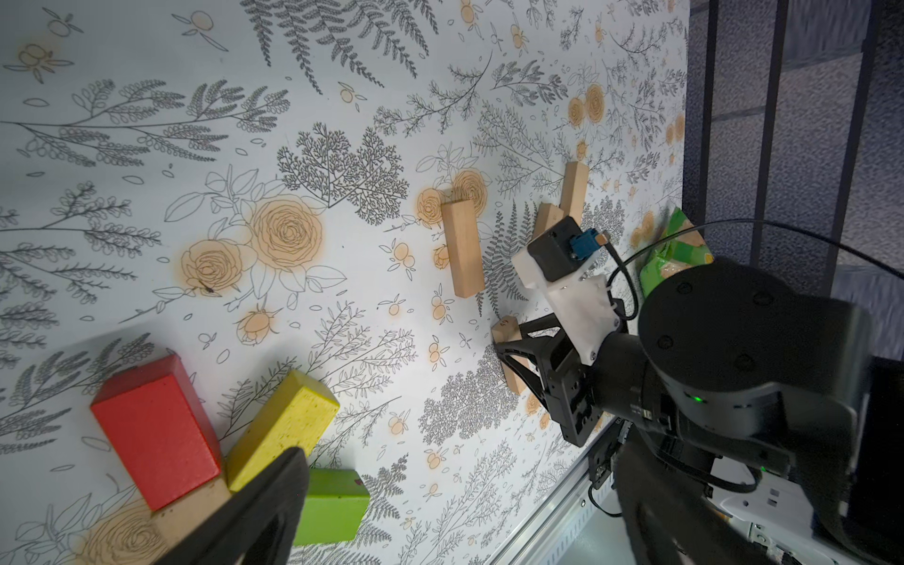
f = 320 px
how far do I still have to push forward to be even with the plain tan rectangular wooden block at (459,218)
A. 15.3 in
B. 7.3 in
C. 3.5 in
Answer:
B.
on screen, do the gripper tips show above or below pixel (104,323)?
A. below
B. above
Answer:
A.
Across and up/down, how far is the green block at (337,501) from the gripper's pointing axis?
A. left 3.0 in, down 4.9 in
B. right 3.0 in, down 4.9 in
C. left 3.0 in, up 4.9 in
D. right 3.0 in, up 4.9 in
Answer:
A.
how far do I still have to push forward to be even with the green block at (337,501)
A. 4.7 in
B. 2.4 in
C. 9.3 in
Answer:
B.
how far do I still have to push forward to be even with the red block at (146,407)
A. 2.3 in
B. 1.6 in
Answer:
B.
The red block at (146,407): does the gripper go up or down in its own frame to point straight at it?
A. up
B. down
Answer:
B.
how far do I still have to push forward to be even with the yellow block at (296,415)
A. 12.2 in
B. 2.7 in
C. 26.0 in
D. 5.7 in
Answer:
B.
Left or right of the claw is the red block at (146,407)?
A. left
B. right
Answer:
A.
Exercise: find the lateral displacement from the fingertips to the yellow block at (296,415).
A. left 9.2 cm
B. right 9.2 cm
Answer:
A.
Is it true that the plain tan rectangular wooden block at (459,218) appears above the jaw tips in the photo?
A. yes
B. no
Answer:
A.
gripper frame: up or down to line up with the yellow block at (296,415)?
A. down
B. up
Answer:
A.
